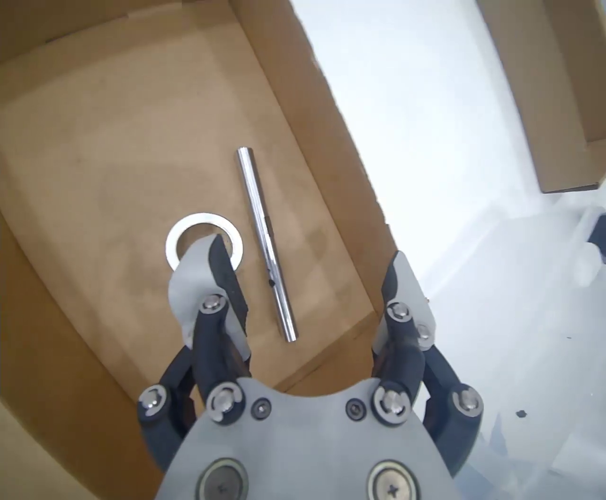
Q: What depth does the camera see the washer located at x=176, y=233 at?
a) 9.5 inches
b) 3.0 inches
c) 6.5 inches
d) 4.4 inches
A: c
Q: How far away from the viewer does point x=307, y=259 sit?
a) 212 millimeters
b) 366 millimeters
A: a
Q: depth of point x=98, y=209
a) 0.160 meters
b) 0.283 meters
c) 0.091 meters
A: a
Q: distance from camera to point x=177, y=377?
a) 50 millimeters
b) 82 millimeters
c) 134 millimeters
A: b
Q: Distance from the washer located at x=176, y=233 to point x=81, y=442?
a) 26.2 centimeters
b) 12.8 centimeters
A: b
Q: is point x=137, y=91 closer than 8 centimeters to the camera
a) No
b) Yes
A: a
